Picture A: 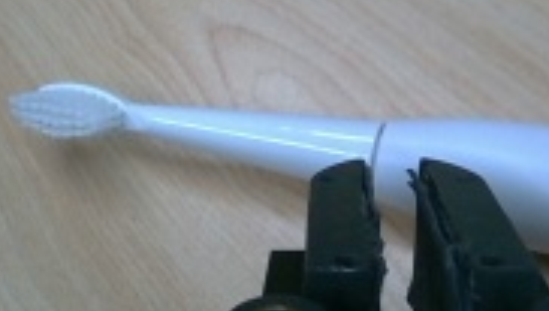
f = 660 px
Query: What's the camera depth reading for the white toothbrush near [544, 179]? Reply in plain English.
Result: Measured from the camera, the white toothbrush near [544, 179] is 11.6 cm away.
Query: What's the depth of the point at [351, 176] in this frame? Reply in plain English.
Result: Relative to the camera, the point at [351, 176] sits at a depth of 9.7 cm.
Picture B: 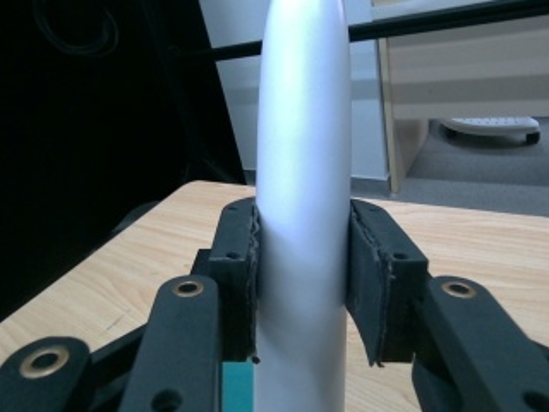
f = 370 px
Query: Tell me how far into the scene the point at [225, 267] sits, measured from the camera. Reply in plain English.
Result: Looking through the camera, the point at [225, 267] is about 7.3 cm away.
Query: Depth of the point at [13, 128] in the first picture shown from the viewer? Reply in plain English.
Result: The point at [13, 128] in the first picture shown lies at roughly 17.2 cm from the camera.
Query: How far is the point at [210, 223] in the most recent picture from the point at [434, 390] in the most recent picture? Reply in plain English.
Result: The real-world distance between the point at [210, 223] in the most recent picture and the point at [434, 390] in the most recent picture is approximately 46.0 cm.
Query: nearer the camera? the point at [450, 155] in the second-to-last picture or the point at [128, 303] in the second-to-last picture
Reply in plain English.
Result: Comparing the point at [450, 155] in the second-to-last picture and the point at [128, 303] in the second-to-last picture, the smaller distance from the camera belongs to the point at [450, 155] in the second-to-last picture.
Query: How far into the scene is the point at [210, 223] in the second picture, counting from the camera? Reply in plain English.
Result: The photo places the point at [210, 223] in the second picture at a depth of 51.1 cm.
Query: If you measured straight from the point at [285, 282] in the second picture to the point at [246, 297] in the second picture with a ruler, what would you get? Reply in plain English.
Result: In the real scene, the point at [285, 282] in the second picture and the point at [246, 297] in the second picture are separated by 1.8 cm, point to point.
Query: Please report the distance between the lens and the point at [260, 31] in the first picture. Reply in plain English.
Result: Along the camera's viewing axis, the point at [260, 31] in the first picture is 17.0 cm out.
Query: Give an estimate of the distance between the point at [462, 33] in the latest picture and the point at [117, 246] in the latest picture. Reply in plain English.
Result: The segment joining the point at [462, 33] in the latest picture and the point at [117, 246] in the latest picture has a length of 115.9 cm.
